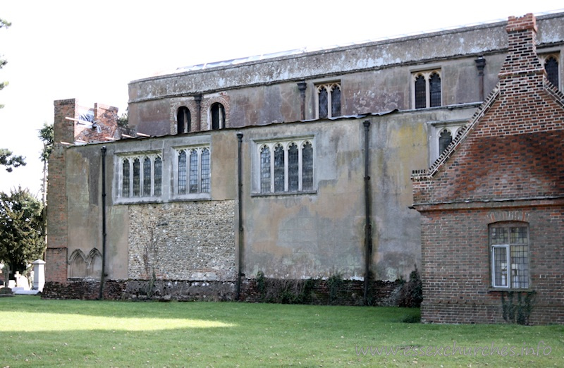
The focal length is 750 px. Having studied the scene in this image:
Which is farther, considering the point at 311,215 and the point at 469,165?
the point at 311,215

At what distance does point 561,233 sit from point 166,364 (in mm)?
9622

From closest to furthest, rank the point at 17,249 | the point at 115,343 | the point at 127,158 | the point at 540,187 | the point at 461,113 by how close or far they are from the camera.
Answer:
1. the point at 115,343
2. the point at 540,187
3. the point at 461,113
4. the point at 127,158
5. the point at 17,249

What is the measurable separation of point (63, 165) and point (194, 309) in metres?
11.5

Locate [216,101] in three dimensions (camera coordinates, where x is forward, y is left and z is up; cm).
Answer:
(3334, 291, 366)

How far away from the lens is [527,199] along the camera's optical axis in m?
17.2

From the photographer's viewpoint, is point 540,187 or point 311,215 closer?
point 540,187

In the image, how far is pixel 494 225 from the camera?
58.1ft

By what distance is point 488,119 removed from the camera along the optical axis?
17.8m

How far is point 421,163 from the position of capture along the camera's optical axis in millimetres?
23891

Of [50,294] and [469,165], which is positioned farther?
[50,294]

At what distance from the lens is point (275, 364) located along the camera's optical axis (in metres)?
12.1

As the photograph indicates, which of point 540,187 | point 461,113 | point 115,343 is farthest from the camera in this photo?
point 461,113

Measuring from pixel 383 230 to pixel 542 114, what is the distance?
26.1ft

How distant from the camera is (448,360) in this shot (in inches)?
481

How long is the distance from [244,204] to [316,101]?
6.46 metres

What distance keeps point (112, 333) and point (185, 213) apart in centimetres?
1199

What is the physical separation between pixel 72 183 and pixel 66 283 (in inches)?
160

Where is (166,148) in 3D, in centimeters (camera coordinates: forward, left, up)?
(2875, 446, 137)

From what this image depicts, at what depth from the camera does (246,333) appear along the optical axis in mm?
16391

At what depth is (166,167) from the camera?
28703 millimetres

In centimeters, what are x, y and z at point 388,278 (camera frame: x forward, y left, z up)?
(2394, -340, -303)

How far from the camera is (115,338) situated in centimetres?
1534
